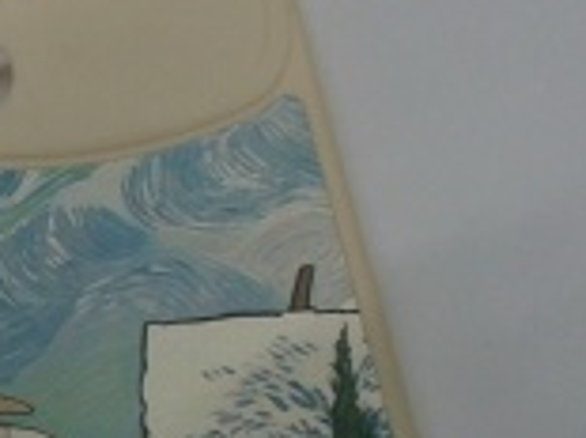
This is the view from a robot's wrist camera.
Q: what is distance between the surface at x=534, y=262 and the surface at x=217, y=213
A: Best guess: 5.7 cm.
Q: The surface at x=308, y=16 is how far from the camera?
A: Depth: 17.1 cm.
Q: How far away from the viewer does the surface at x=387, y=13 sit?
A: The depth is 17.4 cm.
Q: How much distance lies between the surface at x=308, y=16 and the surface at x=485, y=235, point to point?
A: Approximately 5.6 cm.
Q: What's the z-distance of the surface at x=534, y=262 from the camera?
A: Somewhere near 15.4 cm.
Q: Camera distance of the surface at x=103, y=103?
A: 14.6 cm.
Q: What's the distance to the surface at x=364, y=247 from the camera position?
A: That's 14.9 cm.
